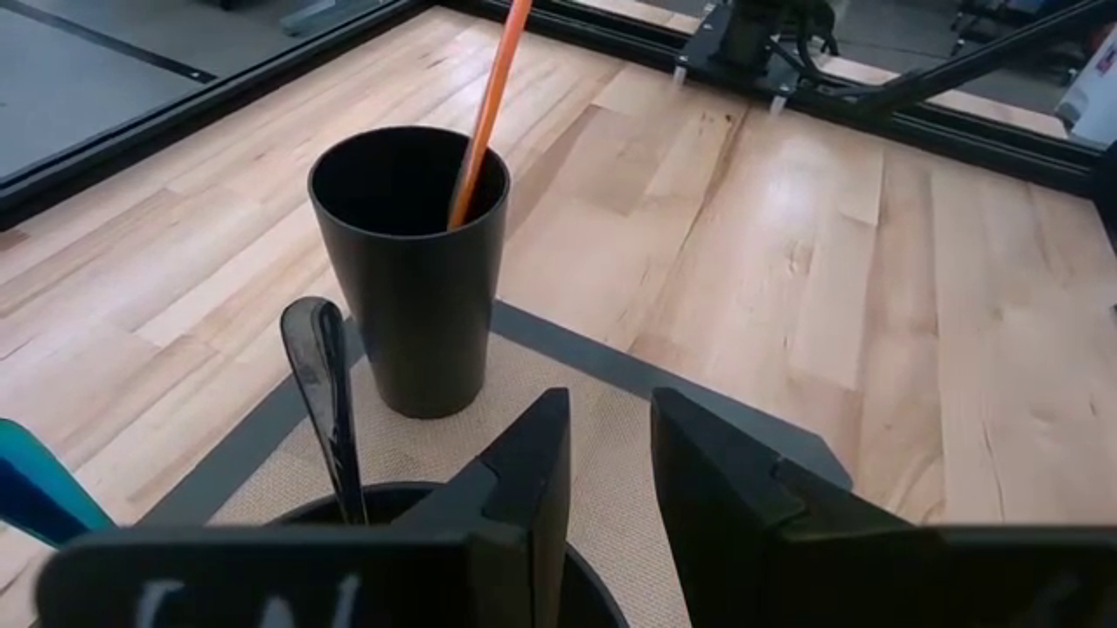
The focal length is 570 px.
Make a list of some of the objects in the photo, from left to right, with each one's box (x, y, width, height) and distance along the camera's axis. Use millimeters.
blue spoon: [0, 419, 115, 129], 150 mm
beige placemat: [213, 335, 476, 293], 274 mm
black bowl: [274, 481, 354, 147], 185 mm
black spoon: [281, 297, 86, 228], 191 mm
black cup: [309, 127, 201, 292], 221 mm
orange stick: [449, 0, 83, 229], 238 mm

